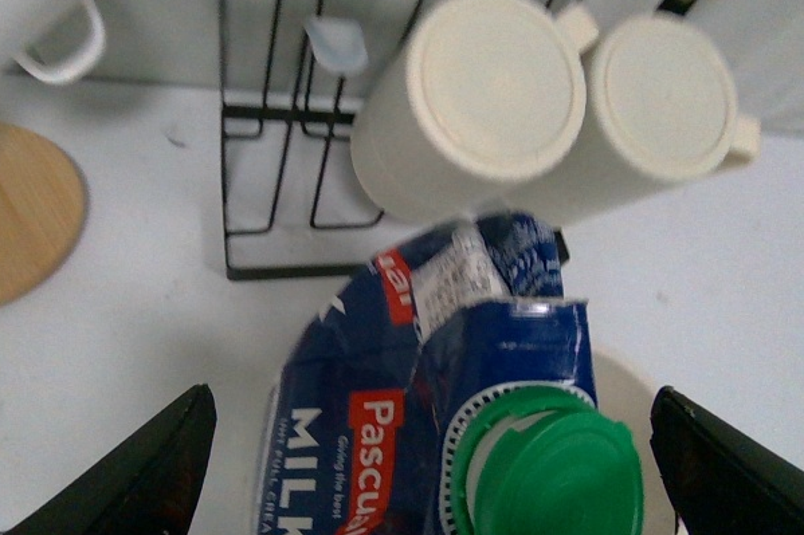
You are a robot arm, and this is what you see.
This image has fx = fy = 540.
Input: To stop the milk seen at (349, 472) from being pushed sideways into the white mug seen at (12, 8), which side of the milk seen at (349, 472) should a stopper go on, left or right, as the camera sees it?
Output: left
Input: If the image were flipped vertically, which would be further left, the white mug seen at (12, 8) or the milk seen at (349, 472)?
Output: the white mug
